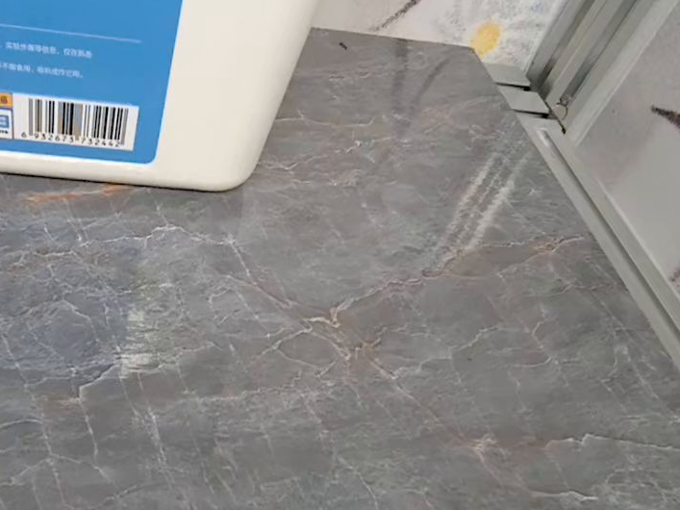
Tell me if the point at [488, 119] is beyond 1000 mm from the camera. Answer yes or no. no
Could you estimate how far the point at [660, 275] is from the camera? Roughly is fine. about 45 cm
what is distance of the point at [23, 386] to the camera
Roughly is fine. about 19 cm
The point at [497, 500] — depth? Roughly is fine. about 23 cm
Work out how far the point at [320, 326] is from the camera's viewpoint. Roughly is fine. about 26 cm
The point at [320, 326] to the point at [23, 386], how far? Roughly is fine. about 12 cm
